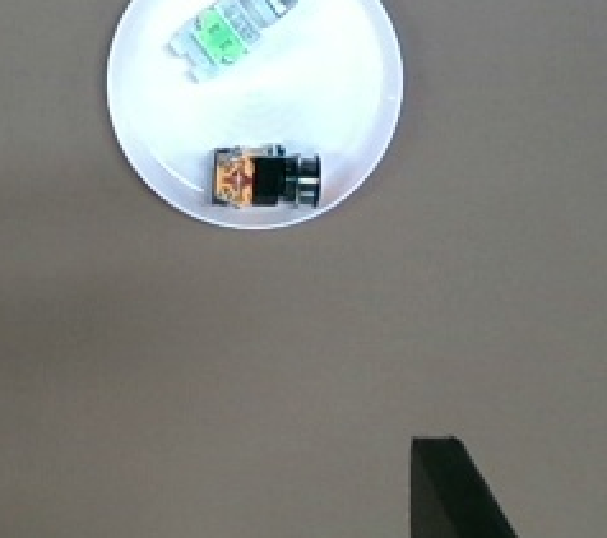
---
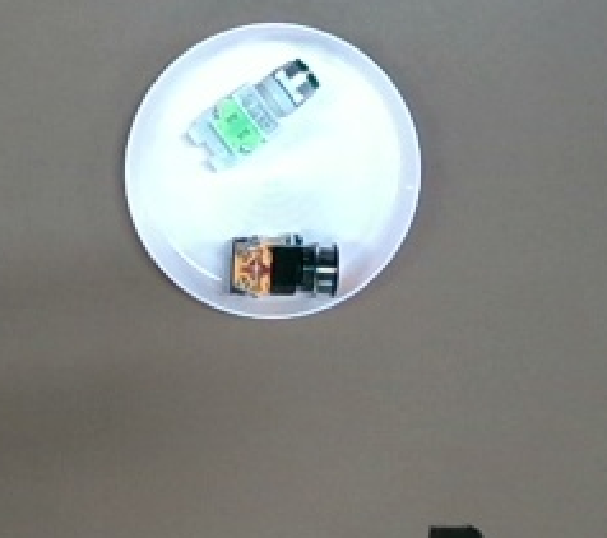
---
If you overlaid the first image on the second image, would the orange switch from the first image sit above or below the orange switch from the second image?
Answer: above
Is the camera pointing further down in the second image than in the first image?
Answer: no
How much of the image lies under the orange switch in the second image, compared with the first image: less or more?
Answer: less
